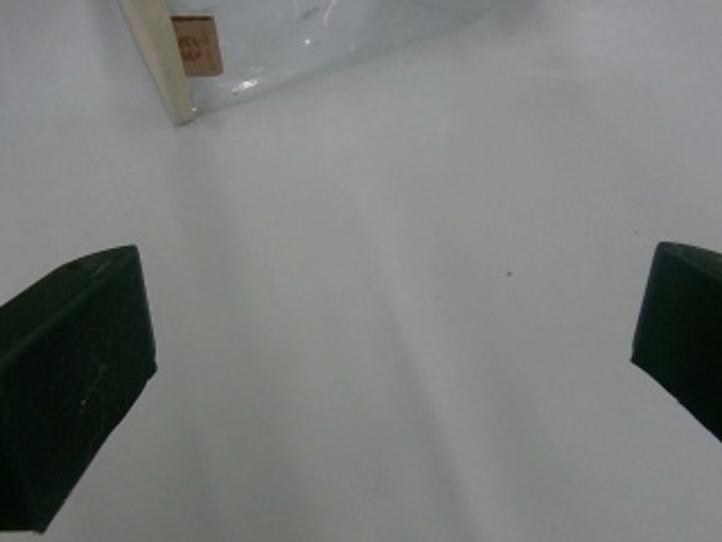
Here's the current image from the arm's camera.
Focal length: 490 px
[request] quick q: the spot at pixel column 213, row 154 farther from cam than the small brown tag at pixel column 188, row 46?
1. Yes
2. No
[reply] 1. Yes
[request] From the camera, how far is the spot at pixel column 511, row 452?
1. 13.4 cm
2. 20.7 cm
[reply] 2. 20.7 cm
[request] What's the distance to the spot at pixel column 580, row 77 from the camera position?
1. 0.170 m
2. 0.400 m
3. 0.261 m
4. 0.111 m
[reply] 3. 0.261 m
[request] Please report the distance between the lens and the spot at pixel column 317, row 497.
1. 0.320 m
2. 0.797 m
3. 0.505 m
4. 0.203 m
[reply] 4. 0.203 m
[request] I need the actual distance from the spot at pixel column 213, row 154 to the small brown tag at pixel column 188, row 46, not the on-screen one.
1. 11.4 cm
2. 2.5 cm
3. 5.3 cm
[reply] 3. 5.3 cm
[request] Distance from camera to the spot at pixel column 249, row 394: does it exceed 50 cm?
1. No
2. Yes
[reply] 1. No
